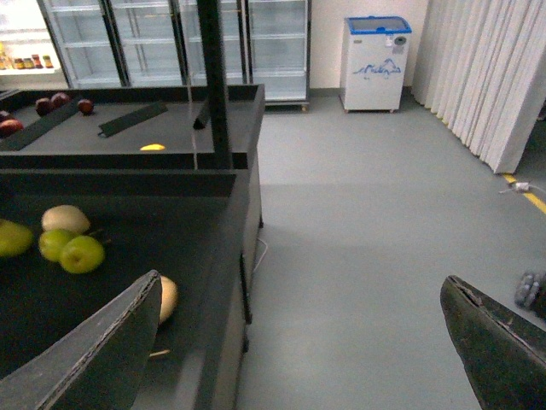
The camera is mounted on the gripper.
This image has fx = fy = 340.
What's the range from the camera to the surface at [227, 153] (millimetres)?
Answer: It's roughly 877 millimetres from the lens.
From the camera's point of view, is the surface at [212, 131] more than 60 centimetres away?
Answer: yes
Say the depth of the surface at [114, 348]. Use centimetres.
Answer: It's about 7.5 centimetres away.
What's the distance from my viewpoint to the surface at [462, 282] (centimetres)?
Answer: Its depth is about 9.3 centimetres.
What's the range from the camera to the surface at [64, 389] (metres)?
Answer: I'd say 0.060 metres.
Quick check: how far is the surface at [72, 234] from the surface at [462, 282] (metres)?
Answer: roughly 0.784 metres
